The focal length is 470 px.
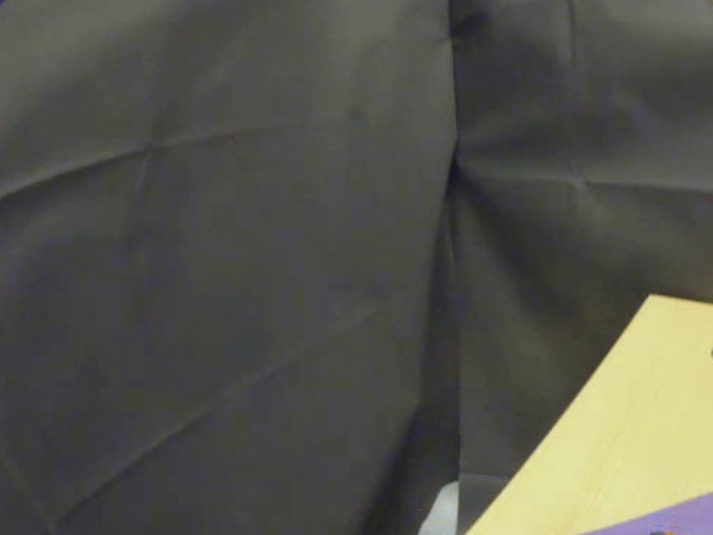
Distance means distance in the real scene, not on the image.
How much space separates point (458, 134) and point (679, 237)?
501mm

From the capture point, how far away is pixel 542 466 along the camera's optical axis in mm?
317

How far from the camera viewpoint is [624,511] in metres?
0.241

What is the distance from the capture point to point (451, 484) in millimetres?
1011

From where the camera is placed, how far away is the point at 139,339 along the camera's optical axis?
0.555 metres

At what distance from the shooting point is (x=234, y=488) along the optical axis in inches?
24.16

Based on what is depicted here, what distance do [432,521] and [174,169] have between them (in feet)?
3.489

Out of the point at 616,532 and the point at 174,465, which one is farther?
the point at 174,465

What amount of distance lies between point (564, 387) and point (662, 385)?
47.0 centimetres

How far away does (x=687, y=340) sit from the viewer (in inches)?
17.63

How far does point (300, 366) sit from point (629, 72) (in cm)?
74.9

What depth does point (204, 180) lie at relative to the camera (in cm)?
61.3

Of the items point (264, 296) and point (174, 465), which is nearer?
point (174, 465)

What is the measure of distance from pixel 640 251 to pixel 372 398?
0.552 meters

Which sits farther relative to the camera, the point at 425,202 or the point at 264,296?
the point at 425,202

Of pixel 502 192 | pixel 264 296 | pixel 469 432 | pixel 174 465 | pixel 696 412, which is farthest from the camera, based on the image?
pixel 469 432

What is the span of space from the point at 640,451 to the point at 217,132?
2.203 feet

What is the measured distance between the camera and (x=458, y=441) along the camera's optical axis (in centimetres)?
99.1

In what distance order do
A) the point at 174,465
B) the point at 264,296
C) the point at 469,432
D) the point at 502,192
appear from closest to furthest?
the point at 174,465 < the point at 264,296 < the point at 502,192 < the point at 469,432

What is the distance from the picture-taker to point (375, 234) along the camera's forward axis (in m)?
0.812

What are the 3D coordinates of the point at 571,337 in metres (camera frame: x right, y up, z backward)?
(0.397, -0.146, -0.774)

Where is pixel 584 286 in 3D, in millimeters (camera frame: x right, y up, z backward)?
(396, -31, -731)

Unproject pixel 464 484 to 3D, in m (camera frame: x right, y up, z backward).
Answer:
(0.250, -0.642, -1.057)
